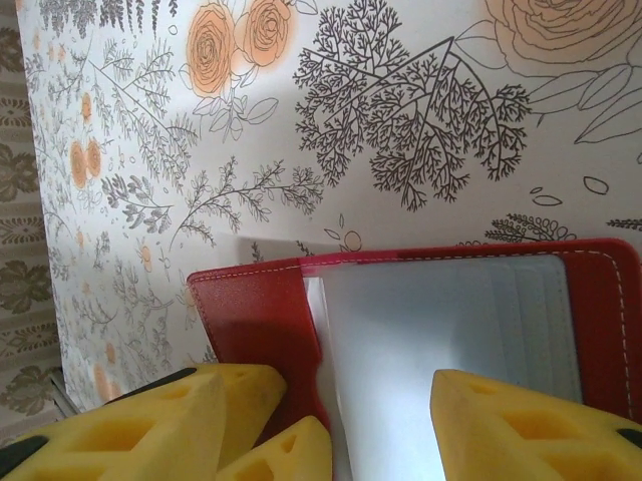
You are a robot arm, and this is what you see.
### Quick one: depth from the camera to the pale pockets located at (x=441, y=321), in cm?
Somewhere near 10.2 cm.

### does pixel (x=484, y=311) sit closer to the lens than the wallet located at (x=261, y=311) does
Yes.

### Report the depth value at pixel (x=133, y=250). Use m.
Pixel (x=133, y=250) sits about 0.270 m away.

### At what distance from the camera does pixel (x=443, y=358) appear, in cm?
It's about 10.3 cm away.

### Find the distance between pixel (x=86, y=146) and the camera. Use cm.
Approximately 30.8 cm.

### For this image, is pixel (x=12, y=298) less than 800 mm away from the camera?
Yes.

